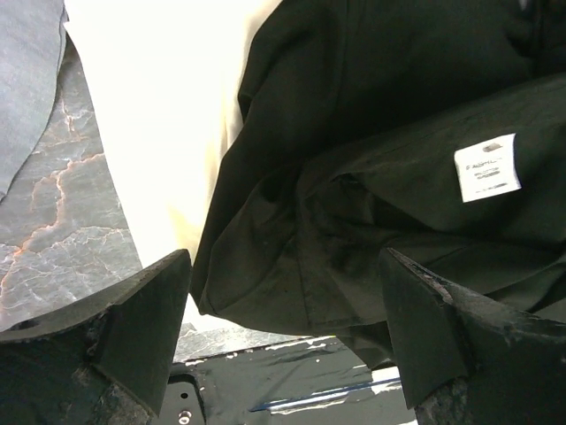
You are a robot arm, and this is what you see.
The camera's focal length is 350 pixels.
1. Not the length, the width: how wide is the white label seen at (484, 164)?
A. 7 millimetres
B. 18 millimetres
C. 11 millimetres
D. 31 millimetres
D
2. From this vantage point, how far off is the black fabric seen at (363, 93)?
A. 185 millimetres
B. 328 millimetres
A
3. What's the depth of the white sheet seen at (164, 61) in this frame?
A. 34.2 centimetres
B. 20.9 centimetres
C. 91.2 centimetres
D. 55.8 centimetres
B
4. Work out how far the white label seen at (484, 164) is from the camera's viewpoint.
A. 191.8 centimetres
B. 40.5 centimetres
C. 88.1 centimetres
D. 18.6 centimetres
D
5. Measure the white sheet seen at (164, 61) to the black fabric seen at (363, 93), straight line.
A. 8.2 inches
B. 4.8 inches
B
